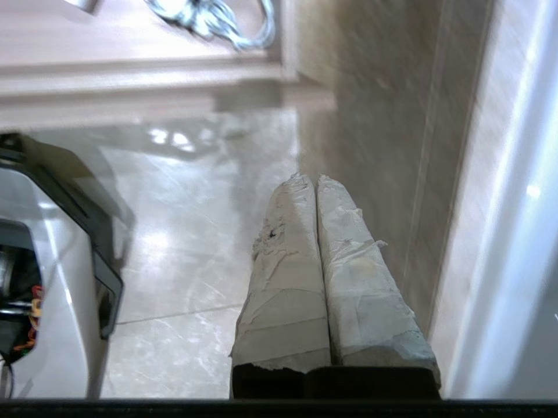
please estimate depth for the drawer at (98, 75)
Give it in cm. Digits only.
49.5

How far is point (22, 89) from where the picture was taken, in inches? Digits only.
19.1

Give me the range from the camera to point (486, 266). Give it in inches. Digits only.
13.3

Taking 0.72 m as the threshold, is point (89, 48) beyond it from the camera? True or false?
False

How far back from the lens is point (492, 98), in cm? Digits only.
27.7

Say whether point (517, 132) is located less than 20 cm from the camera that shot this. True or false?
False

